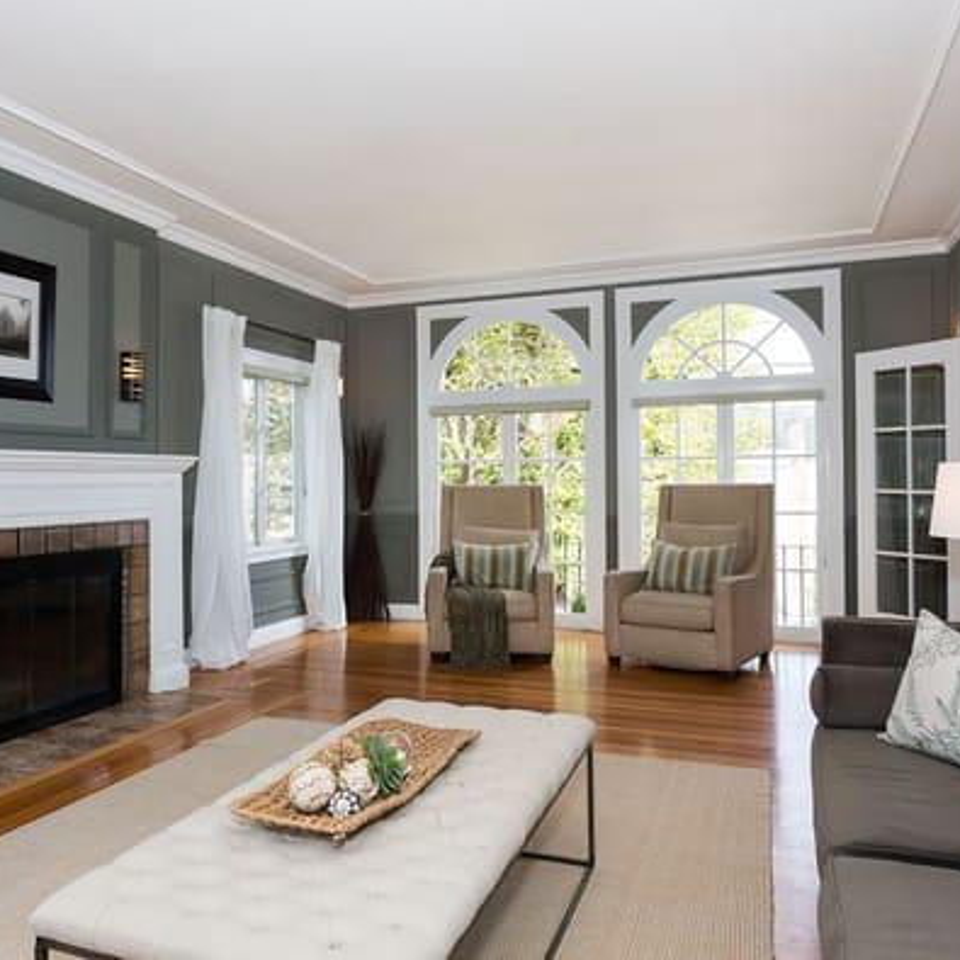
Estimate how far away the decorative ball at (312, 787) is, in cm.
177.6
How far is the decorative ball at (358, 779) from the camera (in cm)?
182.6
